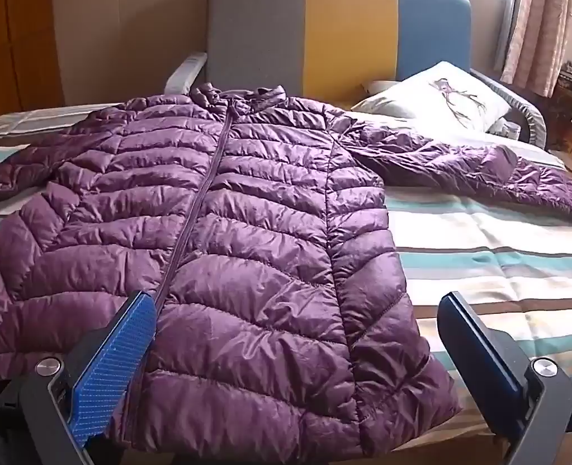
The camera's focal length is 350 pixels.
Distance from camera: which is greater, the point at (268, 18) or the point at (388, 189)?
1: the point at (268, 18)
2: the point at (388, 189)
1

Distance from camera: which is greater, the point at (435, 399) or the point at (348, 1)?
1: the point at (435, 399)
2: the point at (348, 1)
2

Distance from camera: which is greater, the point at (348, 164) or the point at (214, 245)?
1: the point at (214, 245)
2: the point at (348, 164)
2

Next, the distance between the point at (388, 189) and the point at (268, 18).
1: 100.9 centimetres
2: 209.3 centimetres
1

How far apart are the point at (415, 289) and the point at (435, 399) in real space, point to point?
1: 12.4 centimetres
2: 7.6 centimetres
1

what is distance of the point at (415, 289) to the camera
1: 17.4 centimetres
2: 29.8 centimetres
2

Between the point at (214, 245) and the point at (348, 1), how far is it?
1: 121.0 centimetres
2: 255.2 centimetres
1

